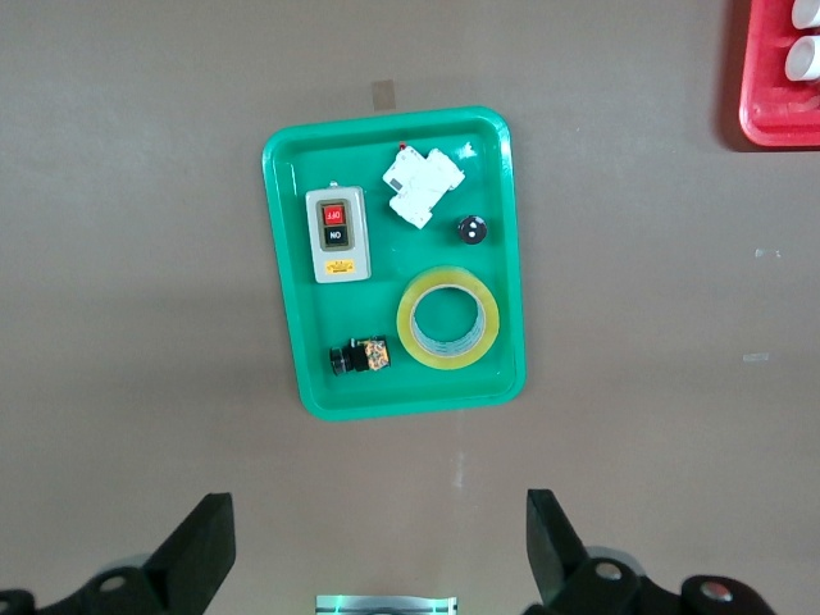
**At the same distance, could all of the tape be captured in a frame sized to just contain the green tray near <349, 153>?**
Yes

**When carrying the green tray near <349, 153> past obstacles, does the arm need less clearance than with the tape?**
No

